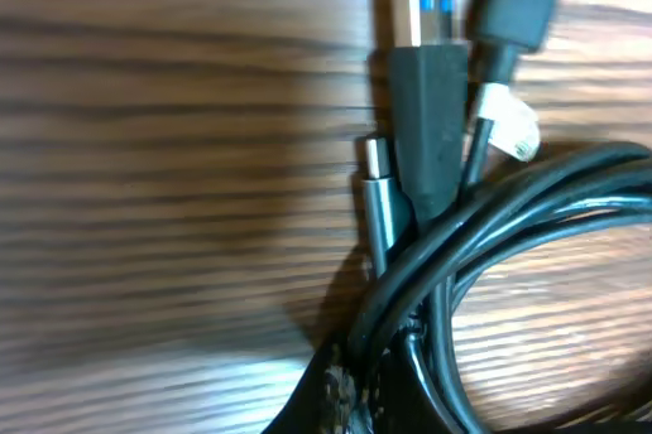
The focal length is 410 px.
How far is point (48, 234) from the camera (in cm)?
7.3
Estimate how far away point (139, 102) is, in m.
0.069
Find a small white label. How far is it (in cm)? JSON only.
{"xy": [516, 131], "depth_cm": 8.2}
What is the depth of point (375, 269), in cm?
8.5
